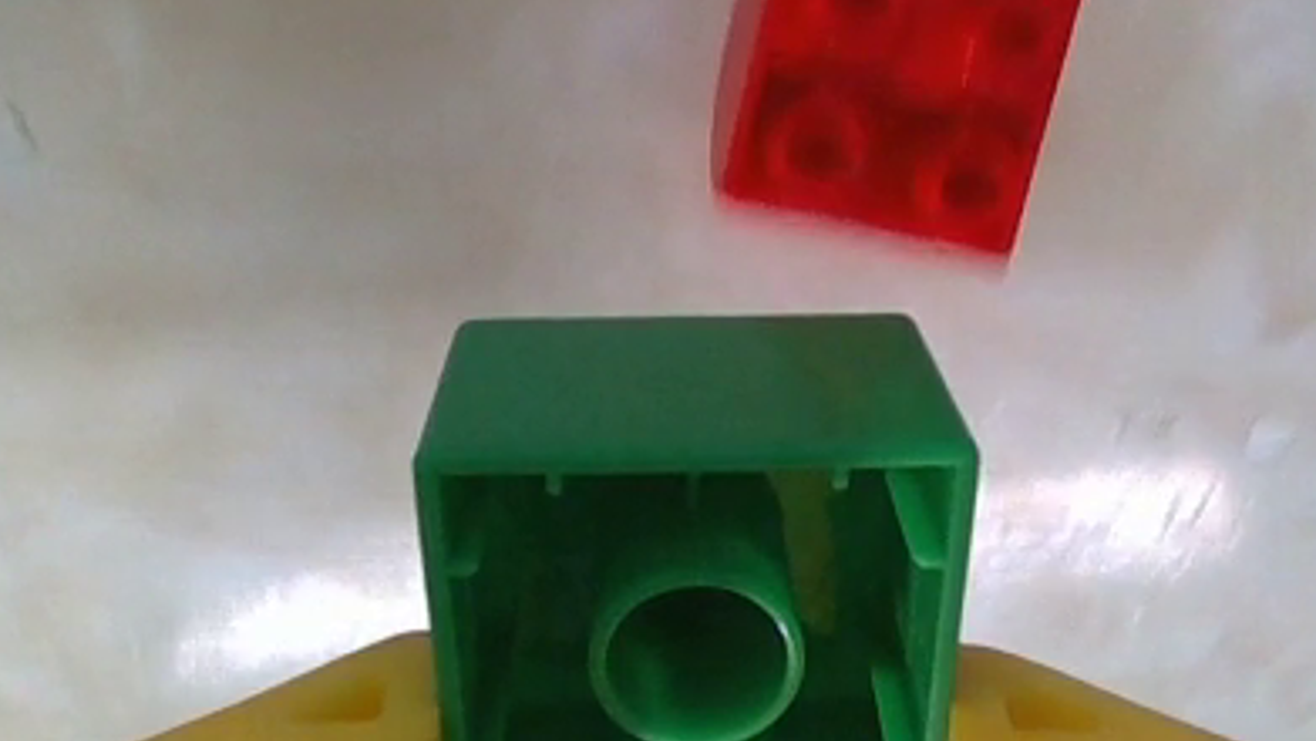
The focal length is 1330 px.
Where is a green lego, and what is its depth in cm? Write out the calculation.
Pixel: (695, 523)
Opposite edges: (439, 673), (950, 673)
Apparent size = 950 - 439 = 511 px
Physical size ≈ 2.9 cm
Depth = focal length × physical size / apparent size = 1330 × 2.9 / 511 = 7.5 cm
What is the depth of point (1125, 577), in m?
0.168
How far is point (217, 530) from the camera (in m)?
0.151
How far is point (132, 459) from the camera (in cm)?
14.9
